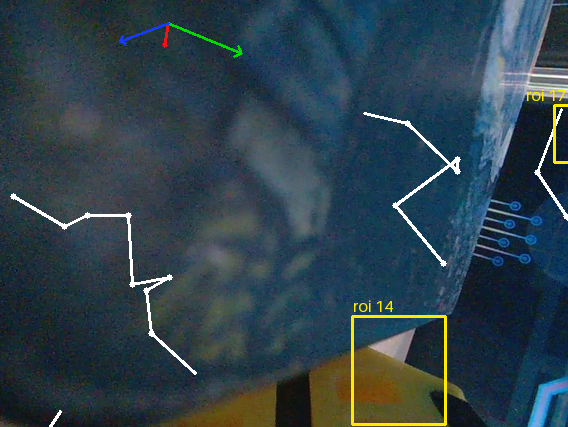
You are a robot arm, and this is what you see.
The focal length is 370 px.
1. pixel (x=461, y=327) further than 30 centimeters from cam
yes
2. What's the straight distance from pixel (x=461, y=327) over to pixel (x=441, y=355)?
6.1 centimeters
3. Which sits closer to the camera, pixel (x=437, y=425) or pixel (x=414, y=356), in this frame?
pixel (x=437, y=425)
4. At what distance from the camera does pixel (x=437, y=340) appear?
66.8 centimeters
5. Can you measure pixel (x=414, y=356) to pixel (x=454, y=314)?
10.9 centimeters
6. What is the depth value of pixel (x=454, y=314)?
66.8 centimeters
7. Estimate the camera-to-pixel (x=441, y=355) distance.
65.9 centimeters
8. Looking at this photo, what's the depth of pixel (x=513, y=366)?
60.7 centimeters
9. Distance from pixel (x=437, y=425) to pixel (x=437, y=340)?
69.5 centimeters
